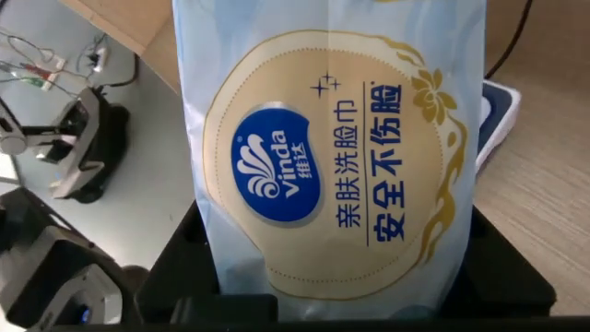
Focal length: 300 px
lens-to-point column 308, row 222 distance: 2.5 in
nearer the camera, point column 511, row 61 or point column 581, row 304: Point column 581, row 304
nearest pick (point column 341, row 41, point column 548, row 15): Point column 341, row 41
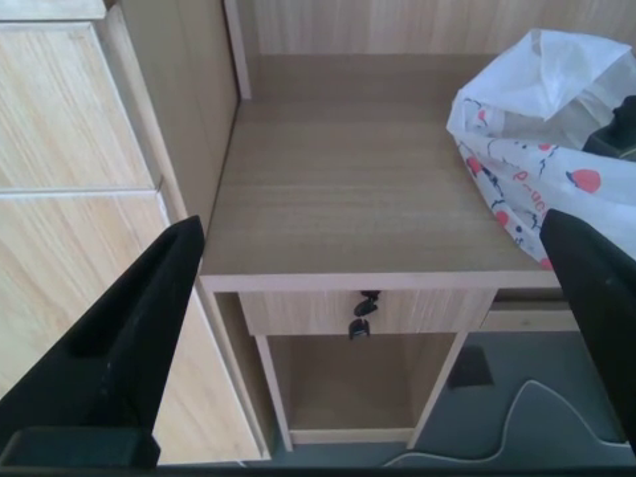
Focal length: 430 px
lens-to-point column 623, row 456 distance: 38.5 in
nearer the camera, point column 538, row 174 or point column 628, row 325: Point column 628, row 325
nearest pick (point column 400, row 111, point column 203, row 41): Point column 203, row 41
